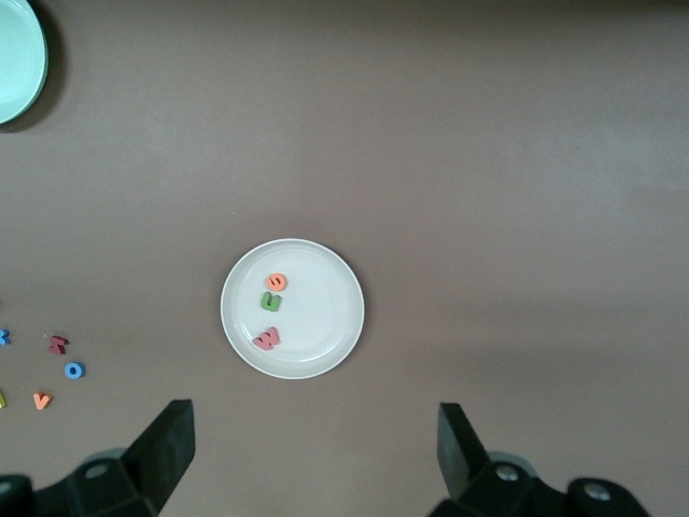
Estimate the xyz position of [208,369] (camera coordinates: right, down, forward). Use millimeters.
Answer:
(-206, 163, 616)

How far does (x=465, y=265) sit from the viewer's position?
1.909 feet

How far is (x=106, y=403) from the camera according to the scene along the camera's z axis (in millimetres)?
630

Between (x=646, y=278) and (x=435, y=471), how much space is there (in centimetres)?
41.0

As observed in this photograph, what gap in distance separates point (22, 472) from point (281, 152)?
0.64 m

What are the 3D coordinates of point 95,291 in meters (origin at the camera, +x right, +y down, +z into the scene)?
(-0.370, 0.046, 0.607)

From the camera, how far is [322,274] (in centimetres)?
58.5

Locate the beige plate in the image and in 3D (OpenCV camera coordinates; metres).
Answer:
[323, 302], at (-0.033, 0.059, 0.590)

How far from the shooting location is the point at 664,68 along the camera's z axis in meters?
0.54

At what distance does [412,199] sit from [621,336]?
0.36 meters

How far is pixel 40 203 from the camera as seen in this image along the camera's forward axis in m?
0.59

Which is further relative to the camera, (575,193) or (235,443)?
(235,443)

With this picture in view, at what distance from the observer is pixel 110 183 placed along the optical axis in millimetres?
586

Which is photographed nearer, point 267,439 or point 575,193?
point 575,193

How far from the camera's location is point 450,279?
58.5 cm

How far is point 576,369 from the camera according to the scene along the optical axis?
1.950ft

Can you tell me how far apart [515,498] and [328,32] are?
22.84 inches
